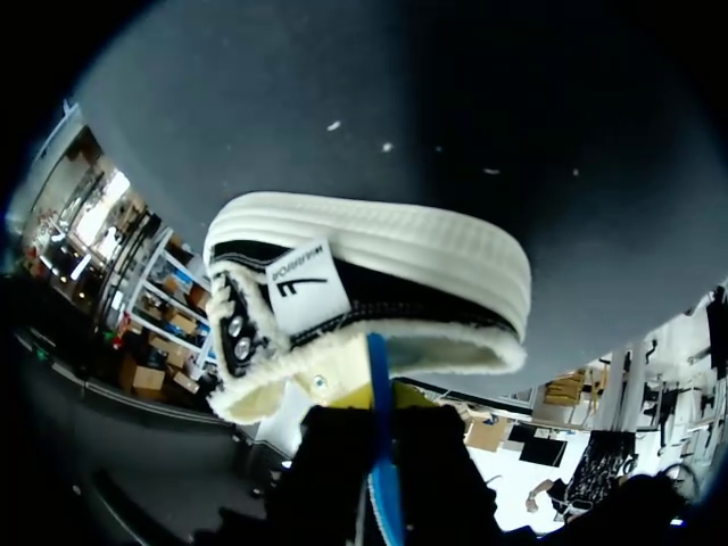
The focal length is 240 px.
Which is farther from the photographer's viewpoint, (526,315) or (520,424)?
(520,424)

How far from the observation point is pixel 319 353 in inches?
3.54

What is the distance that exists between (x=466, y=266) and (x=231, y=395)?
122mm

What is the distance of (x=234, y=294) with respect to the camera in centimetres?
12.3

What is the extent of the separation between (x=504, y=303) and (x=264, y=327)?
104mm

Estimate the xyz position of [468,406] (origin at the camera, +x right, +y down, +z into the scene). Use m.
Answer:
(0.554, 0.719, 1.291)

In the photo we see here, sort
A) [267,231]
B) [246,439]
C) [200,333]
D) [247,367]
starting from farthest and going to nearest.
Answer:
1. [246,439]
2. [200,333]
3. [267,231]
4. [247,367]

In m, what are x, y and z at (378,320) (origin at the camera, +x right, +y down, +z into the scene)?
(0.000, 0.011, 0.086)

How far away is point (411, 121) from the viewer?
6.3cm

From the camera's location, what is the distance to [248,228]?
0.396 ft

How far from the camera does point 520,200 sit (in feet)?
0.239

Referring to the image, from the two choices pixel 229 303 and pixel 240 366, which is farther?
pixel 229 303

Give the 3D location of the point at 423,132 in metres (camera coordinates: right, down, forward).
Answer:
(0.015, -0.053, 0.066)

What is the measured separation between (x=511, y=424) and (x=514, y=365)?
10.806ft

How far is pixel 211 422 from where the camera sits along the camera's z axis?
3.229m

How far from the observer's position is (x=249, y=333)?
103mm

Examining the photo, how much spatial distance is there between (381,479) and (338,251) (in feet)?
0.302

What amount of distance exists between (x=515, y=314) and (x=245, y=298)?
132 mm

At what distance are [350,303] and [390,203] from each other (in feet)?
0.159

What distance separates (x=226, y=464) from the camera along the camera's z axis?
301.8 centimetres

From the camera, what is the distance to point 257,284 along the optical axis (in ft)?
0.379

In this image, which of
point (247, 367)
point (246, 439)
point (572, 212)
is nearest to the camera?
point (572, 212)
